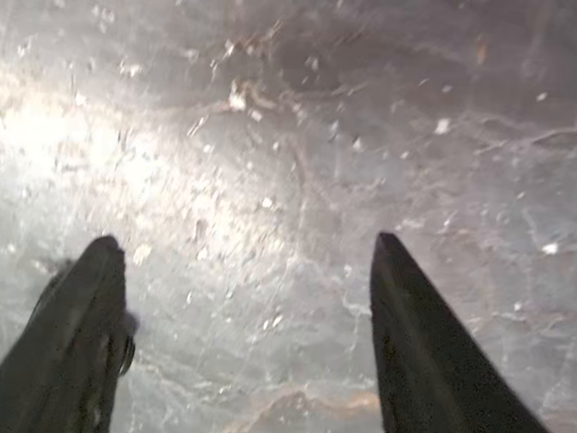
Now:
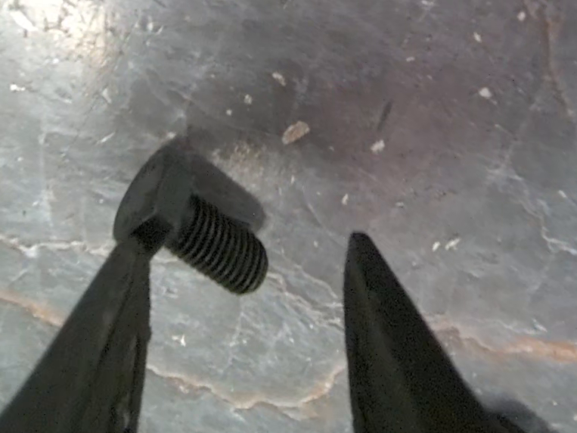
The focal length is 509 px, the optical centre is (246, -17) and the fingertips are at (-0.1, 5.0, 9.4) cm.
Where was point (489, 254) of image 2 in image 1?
[308, 325]
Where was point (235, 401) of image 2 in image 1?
out of view
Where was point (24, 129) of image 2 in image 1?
out of view
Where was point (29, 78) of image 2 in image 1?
out of view
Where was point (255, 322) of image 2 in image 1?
[145, 408]
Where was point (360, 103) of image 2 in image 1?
[181, 224]
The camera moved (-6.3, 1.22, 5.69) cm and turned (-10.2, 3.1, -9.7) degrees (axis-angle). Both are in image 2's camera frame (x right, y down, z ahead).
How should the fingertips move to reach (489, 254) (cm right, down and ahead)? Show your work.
Match in image 1: (308, 325)
Lens distortion: small
Corrected for the turn = (308, 325) rotated by (10.2, -3.1, 9.7) degrees = (230, 209)
Disparity in x = 230 − 489 = -259 px
Pixels from centre = 230 − 246 = -16 px
Depth = (focal length × move right − pixels from centre × move ahead) / disparity = (509 × (-6.3) − (-16) × 5.69) / (-259) = (-3206.7 − (-91.04)) / (-259) = -3115.66 / (-259) = 12.0 cm
Right of the camera ≈ 5.8 cm
Down from the camera ≈ 6.0 cm
Offset = (right, down, depth) − fingertips = (5.8, 6.0, 12.0) − (-0.1, 5.0, 9.4) = (5.9, 1.0, 2.6) cm
If I closed now, would that point be between the fingertips? no
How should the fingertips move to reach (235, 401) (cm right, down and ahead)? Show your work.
Match in image 1: out of view, so can't triangulate
Estimated depth ≈ 13.1 cm
Right of the camera ≈ -0.3 cm
Down from the camera ≈ 10.1 cm
Offset = (right, down, depth) − fingertips = (-0.3, 10.1, 13.1) − (-0.1, 5.0, 9.4) = (-0.2, 5.1, 3.7) cm
If I closed now, would that point be between the fingertips? no
